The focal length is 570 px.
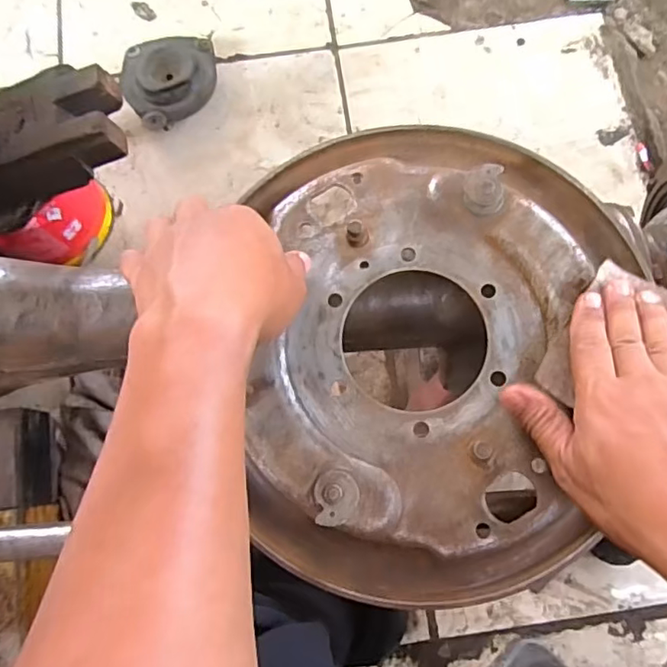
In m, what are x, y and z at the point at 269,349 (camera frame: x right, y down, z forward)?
(-0.041, 0.010, 0.366)

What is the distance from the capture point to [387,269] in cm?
37.5

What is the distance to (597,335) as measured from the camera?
0.327m

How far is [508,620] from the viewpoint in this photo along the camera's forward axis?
65.0cm

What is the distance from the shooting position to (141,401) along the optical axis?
230 millimetres

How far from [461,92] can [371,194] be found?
0.510 m

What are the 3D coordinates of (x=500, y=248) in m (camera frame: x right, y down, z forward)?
(0.109, -0.056, 0.369)

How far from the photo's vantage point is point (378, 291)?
0.404 meters

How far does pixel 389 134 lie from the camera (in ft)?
1.333

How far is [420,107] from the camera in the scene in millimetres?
805

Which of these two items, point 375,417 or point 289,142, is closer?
point 375,417

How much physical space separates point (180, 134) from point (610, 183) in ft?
1.974

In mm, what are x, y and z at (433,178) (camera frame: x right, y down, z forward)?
(69, -106, 385)

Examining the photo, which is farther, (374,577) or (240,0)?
(240,0)

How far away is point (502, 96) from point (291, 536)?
70.2 centimetres

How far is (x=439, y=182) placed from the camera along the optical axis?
0.383m

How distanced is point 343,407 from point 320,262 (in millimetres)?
99

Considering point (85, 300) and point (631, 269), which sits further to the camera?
point (85, 300)

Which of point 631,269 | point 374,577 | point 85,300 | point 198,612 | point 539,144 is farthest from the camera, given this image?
point 539,144

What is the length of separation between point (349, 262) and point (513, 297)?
10.8cm

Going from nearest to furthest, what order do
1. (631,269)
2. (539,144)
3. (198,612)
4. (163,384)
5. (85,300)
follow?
(198,612) < (163,384) < (631,269) < (85,300) < (539,144)

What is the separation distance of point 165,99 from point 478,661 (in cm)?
80.1

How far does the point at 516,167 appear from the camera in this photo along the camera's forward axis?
39.0 centimetres
